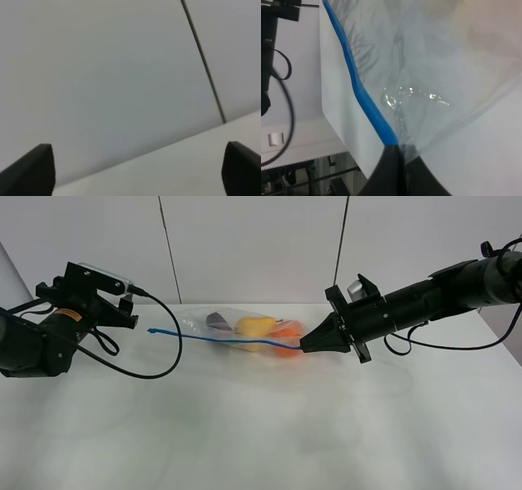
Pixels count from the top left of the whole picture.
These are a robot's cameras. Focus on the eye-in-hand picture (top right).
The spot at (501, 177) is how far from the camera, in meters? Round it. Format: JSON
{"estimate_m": 0.18}
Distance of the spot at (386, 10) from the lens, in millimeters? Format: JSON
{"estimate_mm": 312}
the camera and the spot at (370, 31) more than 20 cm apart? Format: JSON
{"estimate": true}
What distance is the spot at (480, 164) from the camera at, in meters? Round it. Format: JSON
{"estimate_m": 0.19}
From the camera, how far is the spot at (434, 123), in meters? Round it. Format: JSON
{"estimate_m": 0.25}
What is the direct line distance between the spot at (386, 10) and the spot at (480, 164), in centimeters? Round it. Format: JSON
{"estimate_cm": 24}
